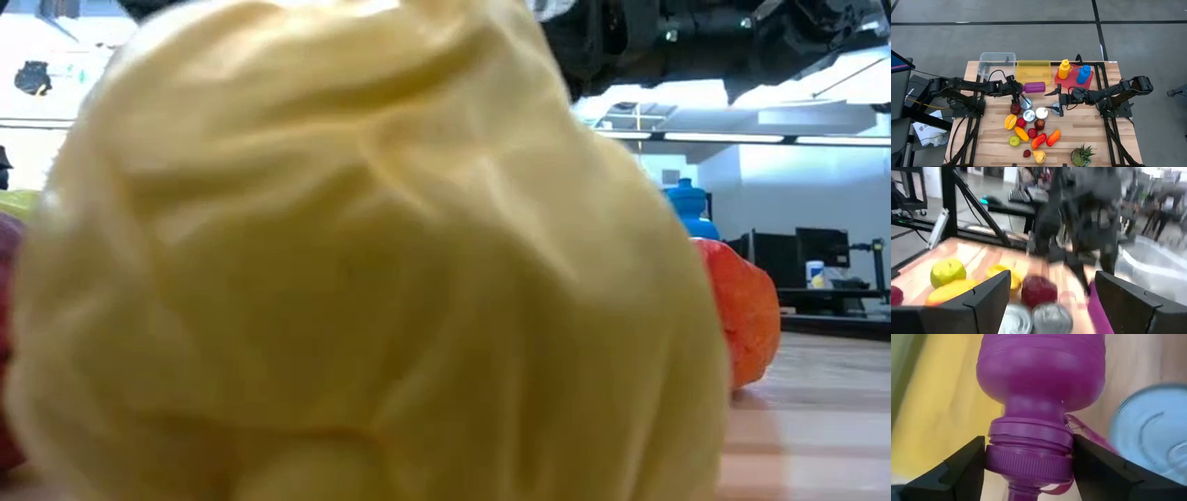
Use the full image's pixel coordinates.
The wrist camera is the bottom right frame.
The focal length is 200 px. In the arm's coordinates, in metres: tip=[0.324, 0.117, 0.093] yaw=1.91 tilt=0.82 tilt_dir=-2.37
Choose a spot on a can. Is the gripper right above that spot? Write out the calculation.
Can: at (1162, 439)
Spot straight below the gripper: (1030, 444)
Offset right in the image ≈ 0.077 m
Offset up in the image ≈ 0.010 m
Image right, in the arm's axes = (cos(yaw), sin(yaw)) = (cos(1.91), sin(1.91)) = (-0.333, 0.943)
Image up, in the arm's axes = (-sin(yaw), cos(yaw)) = (-0.943, -0.333)
Move = offset right * image right + offset up * image up = 0.077 * (-0.333, 0.943) + 0.010 * (-0.943, -0.333) = (-0.035, 0.069) m
Target = tip + move = (0.324, 0.117) + (-0.035, 0.069) = (0.289, 0.186) m
Length of the move = sqrt((-0.035)^2 + 0.069^2) = 0.077 m
Lined up (within 0.02 m)? 0.077 >= 0.02, so no
